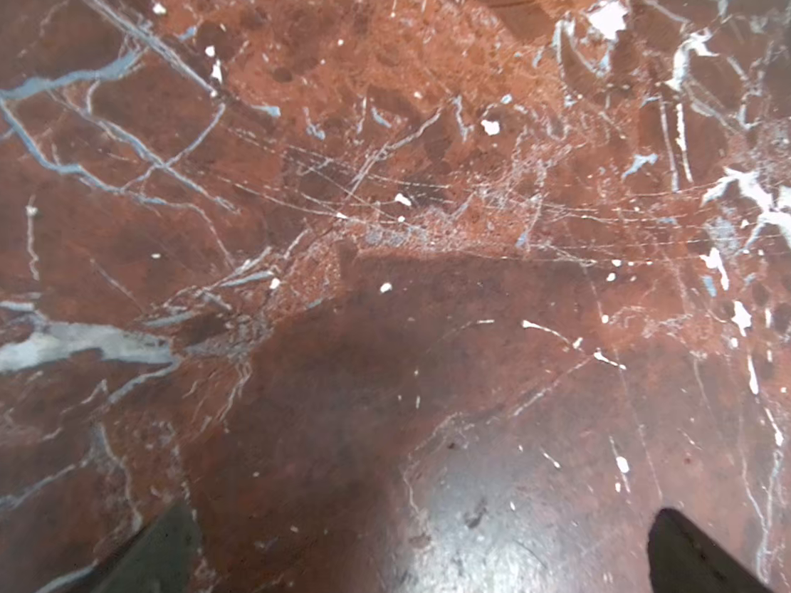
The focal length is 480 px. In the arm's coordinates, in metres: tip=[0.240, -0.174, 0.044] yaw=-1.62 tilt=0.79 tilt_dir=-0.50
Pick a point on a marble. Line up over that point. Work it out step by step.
Marble: at (436, 203)
Where the gripper would land: (364, 499)
Error right in the image ~ 0.021 m
Error up in the image ~ 0.079 m
Image right, in the arm's axes = (cos(yaw), sin(yaw)) = (cos(-1.62), sin(-1.62)) = (-0.049, -0.999)
Image up, in the arm's axes = (-sin(yaw), cos(yaw)) = (0.999, -0.049)
Move = error right * image right + error up * image up = 0.021 * (-0.049, -0.999) + 0.079 * (0.999, -0.049) = (0.078, -0.025) m
New position = tip + move = (0.240, -0.174) + (0.078, -0.025) = (0.318, -0.199) m
Length of the move = sqrt(0.078**2 + (-0.025)**2) = 0.082 m
Lined up before the move (within 0.02 m)? 0.082 >= 0.02, so no
